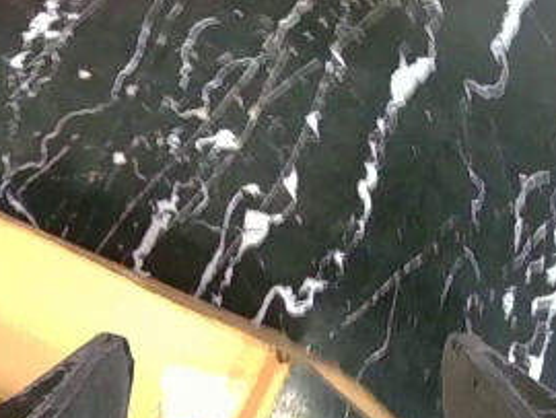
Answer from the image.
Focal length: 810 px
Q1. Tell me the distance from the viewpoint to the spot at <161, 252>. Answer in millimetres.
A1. Looks like 419 millimetres.

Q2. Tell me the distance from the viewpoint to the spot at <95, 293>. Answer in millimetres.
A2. Looks like 404 millimetres.

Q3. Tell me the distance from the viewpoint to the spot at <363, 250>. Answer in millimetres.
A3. Looks like 412 millimetres.

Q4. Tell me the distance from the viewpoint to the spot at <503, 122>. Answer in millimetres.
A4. Looks like 415 millimetres.

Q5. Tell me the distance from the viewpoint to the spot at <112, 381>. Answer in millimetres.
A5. Looks like 132 millimetres.

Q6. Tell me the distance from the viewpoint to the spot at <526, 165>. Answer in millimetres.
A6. Looks like 411 millimetres.

